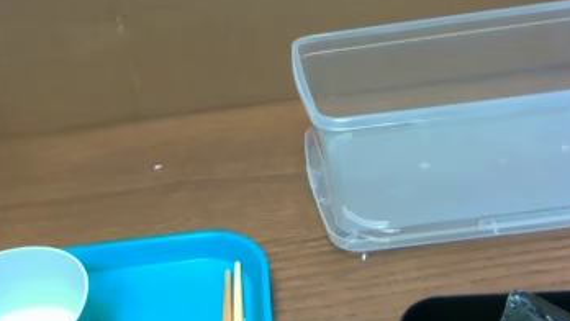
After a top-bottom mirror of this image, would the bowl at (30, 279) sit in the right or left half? Left
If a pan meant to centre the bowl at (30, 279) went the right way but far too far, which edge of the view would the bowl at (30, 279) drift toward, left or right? Right
